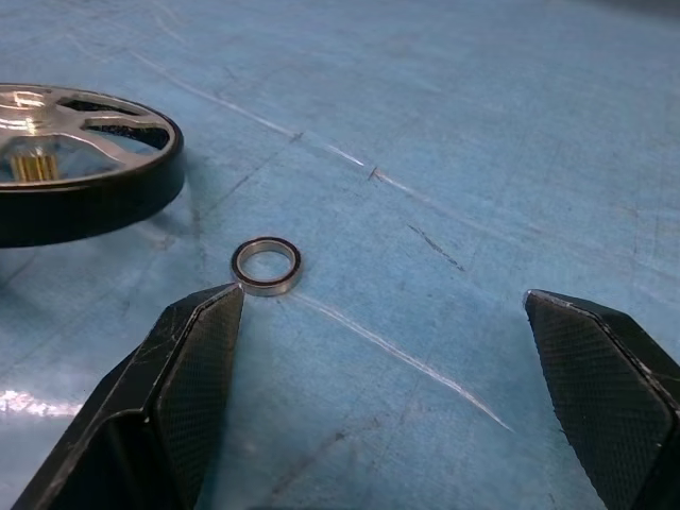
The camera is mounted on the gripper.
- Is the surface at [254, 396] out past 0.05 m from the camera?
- Yes
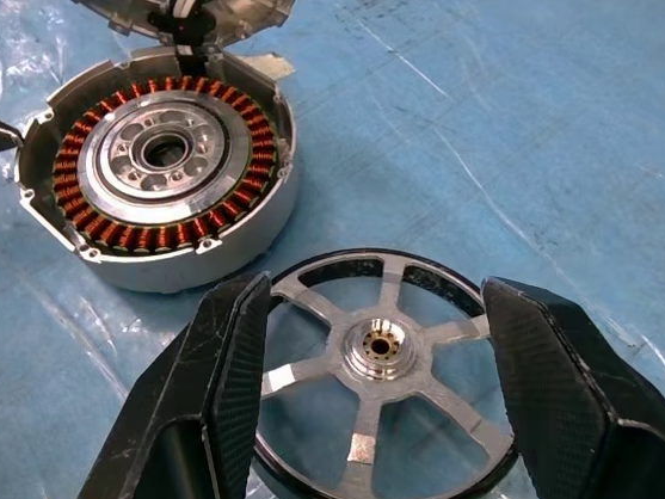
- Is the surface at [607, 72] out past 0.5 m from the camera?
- No
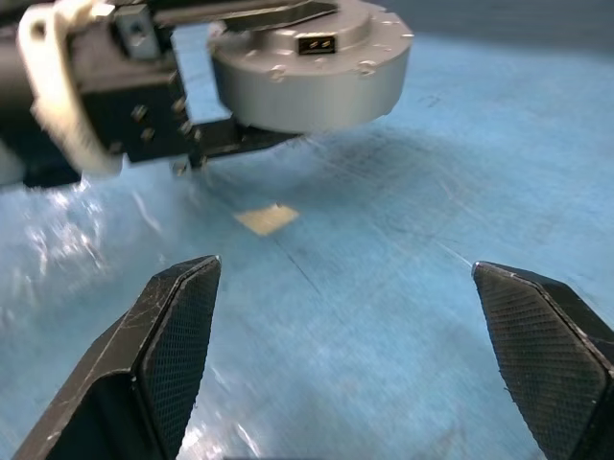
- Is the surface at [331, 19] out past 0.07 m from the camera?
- Yes
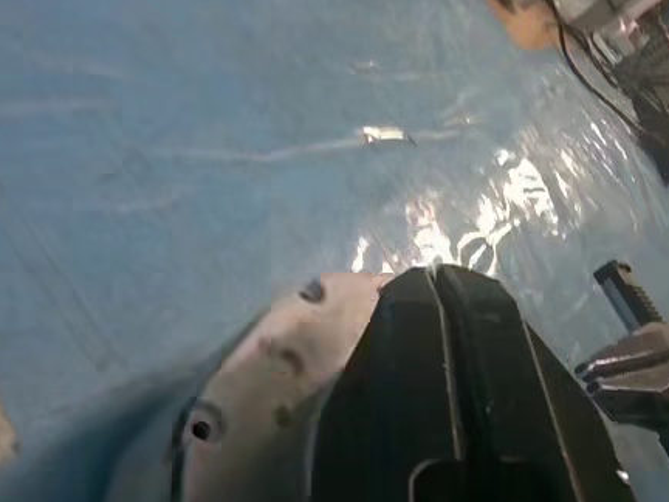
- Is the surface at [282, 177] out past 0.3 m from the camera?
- No
